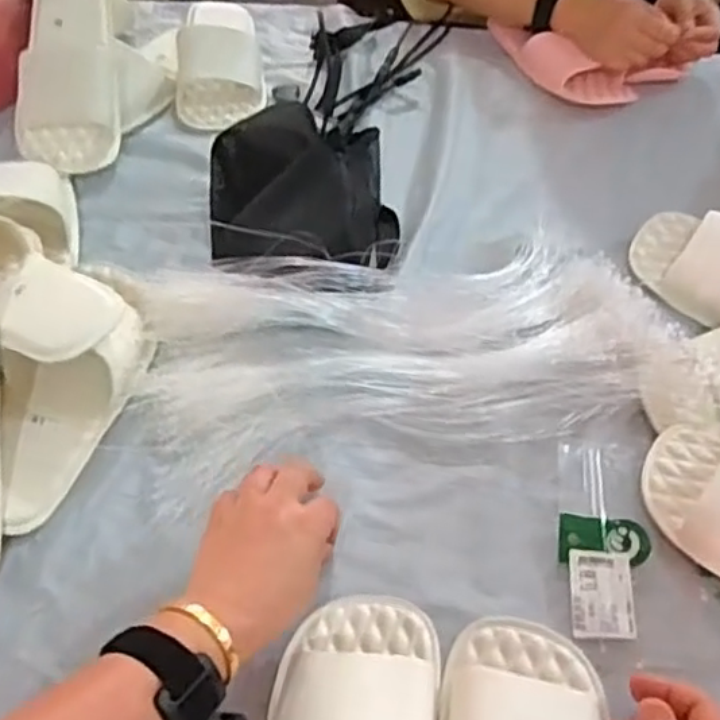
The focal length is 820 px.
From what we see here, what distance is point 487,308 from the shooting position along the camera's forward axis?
69.9 centimetres

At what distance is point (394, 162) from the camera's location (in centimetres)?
82.0

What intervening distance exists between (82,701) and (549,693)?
255 millimetres

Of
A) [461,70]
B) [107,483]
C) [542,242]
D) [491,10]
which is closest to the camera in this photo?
[107,483]

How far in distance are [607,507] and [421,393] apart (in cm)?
16.0

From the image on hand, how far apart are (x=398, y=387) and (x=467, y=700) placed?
0.797 feet

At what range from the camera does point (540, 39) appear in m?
0.922

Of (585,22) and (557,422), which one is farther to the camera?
(585,22)

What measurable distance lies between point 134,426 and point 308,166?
0.901 ft

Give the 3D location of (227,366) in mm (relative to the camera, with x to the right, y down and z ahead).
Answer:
(-102, 5, 638)

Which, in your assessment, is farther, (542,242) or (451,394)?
(542,242)

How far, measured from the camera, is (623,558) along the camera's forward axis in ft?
1.813

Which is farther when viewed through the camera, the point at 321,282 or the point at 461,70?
the point at 461,70

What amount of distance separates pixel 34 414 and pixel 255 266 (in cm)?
20.3

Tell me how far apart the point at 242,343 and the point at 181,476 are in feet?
0.378

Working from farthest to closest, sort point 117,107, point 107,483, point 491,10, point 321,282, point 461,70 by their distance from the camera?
point 491,10 > point 461,70 > point 117,107 > point 321,282 > point 107,483

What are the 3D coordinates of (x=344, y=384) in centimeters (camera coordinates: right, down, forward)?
(-1.2, 1.9, 63.7)

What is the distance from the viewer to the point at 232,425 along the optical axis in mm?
615

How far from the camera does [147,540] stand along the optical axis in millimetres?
573

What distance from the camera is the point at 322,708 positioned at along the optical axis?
1.521 feet

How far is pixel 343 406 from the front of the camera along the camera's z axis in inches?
24.77

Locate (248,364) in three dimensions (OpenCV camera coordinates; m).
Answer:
(-0.086, 0.004, 0.639)

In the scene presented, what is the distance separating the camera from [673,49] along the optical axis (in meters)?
0.890
